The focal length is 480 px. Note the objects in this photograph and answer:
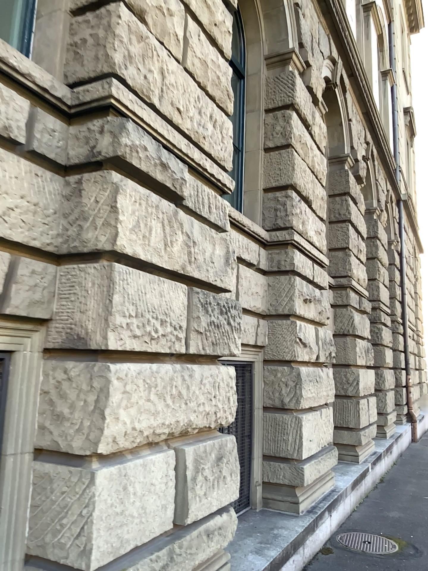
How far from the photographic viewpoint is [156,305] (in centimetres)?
275

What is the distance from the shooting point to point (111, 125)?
2.58 metres

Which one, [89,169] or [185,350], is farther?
[185,350]

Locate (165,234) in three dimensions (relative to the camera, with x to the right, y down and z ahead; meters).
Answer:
(-0.29, -0.28, 2.92)

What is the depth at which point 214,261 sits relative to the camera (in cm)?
361

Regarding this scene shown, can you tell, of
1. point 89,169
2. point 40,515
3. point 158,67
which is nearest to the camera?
point 40,515

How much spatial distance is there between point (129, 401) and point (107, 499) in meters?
0.46

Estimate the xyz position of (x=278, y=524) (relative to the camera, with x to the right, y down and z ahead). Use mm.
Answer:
(624, 2331, 4547)

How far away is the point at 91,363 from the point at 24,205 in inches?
34.2

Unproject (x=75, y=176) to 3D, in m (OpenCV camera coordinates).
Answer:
(-0.75, -0.56, 2.60)

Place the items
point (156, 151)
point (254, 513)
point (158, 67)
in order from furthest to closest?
point (254, 513) → point (158, 67) → point (156, 151)

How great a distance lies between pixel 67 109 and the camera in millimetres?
2686

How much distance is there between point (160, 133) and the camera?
3033 millimetres

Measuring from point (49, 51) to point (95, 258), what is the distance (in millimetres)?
1308

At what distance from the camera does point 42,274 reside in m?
2.49

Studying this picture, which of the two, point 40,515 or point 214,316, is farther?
point 214,316

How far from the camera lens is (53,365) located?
245cm

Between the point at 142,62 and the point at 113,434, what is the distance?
2.19 meters

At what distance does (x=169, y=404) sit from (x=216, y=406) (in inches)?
26.2

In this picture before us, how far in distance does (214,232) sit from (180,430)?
1.50 meters

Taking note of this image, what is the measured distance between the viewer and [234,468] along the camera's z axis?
3.46 meters

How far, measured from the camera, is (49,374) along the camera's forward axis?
8.00 ft
